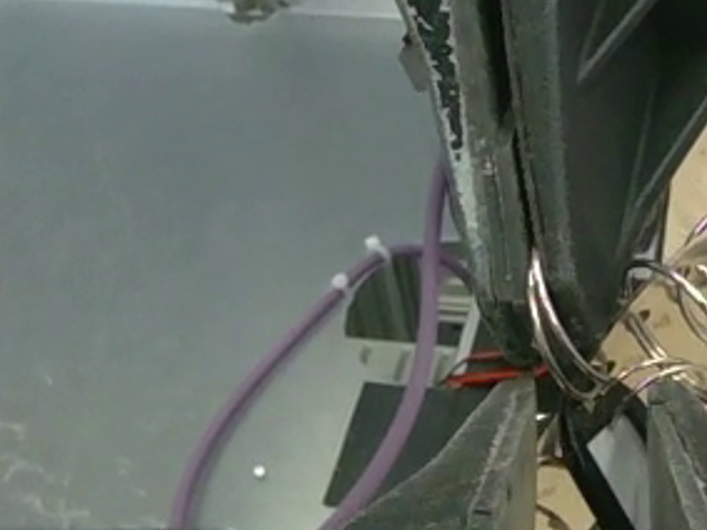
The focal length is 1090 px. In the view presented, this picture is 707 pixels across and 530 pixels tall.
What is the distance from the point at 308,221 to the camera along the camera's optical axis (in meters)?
0.619

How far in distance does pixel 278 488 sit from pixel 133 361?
0.372 ft

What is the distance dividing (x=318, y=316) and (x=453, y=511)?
0.473 m

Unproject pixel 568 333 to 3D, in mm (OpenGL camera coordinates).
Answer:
(29, -9, -143)

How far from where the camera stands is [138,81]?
74.5 cm

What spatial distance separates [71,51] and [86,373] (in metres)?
0.298

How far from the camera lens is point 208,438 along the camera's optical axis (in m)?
0.521

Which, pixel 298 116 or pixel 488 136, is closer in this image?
pixel 488 136

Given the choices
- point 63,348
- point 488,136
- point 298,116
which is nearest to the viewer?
point 488,136

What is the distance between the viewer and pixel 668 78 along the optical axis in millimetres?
179

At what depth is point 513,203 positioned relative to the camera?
0.145 meters

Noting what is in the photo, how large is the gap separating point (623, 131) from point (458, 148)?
3.1 cm

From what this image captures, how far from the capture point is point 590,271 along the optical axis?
0.145 meters

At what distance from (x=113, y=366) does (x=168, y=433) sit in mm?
56

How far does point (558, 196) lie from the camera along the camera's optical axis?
5.61 inches

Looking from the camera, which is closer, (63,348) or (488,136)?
(488,136)

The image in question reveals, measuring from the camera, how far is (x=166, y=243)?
2.055ft

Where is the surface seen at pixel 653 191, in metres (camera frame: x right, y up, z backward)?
(0.046, 0.011, -0.162)

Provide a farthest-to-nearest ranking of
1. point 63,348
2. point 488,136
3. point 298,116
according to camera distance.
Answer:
point 298,116
point 63,348
point 488,136

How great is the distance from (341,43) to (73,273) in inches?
9.21

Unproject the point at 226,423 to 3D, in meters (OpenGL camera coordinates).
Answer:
(-0.054, -0.071, -0.527)

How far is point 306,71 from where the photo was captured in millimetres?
722
